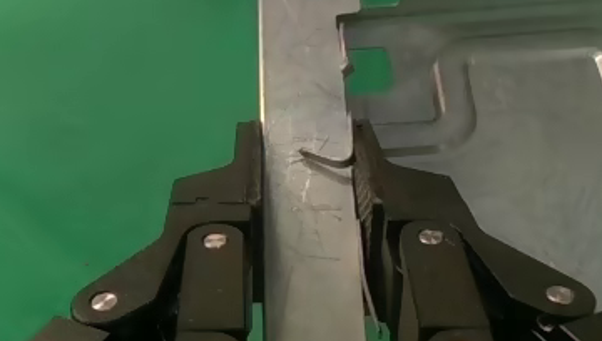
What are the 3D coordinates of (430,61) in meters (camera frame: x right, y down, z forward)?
(0.031, -0.027, 0.179)

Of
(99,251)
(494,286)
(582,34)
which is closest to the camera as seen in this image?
(494,286)

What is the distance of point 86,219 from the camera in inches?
11.84

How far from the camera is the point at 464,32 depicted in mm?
181

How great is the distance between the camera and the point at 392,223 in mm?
117

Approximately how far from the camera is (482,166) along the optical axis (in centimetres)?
16.5

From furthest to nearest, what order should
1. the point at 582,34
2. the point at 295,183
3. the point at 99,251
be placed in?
the point at 99,251, the point at 582,34, the point at 295,183

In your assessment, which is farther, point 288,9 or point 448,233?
point 288,9

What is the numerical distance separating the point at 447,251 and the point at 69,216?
0.749 feet

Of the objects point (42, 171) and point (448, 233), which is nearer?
point (448, 233)

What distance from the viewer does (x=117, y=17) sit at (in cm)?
33.5

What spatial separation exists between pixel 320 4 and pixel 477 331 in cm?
9.3

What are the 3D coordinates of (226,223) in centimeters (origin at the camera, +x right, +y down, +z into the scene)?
(-1.2, 0.8, 11.7)

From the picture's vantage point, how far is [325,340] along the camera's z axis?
0.12 metres

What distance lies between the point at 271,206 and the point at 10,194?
0.21 meters

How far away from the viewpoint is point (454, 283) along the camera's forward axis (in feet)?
0.34

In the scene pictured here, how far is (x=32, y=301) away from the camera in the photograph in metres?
0.29

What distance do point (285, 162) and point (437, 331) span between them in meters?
0.06

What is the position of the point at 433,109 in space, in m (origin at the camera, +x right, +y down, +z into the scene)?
(0.031, -0.014, 0.173)

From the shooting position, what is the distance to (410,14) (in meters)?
0.18

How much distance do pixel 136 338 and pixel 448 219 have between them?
0.170 feet

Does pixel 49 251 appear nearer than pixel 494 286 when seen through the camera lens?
No
